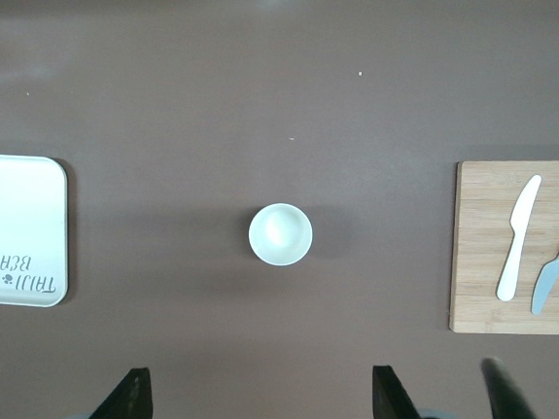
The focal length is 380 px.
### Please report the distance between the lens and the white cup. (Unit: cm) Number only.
49.5

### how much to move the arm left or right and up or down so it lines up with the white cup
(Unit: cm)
right 0.6, up 2.9

